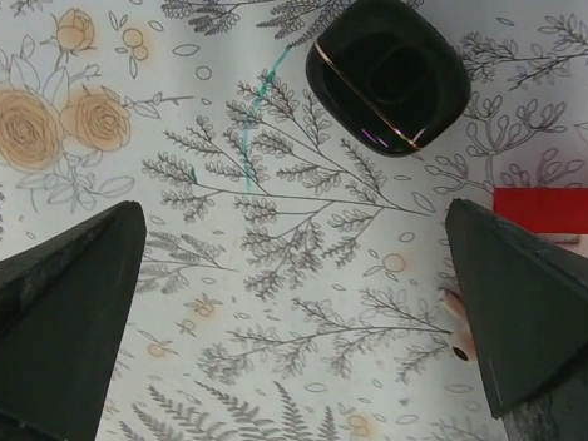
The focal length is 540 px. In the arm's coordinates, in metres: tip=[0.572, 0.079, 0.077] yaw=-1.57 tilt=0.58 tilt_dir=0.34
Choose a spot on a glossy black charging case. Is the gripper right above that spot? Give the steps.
Glossy black charging case: pixel (384, 68)
Going straight down, the gripper lands at: (335, 136)
Error right in the picture ≈ 0.019 m
Error up in the picture ≈ 0.032 m
Picture right, in the arm's axes = (cos(yaw), sin(yaw)) = (cos(-1.57), sin(-1.57)) = (0.001, -1.000)
Picture up, in the arm's axes = (-sin(yaw), cos(yaw)) = (1.000, 0.001)
Move = error right × picture right + error up × picture up = 0.019 × (0.001, -1.000) + 0.032 × (1.000, 0.001) = (0.032, -0.019) m
Goal = tip + move = (0.572, 0.079) + (0.032, -0.019) = (0.604, 0.060) m
Length of the move = √(0.032² + (-0.019)²) = 0.037 m
Lined up (within 0.02 m)? 0.037 ≥ 0.02, so no
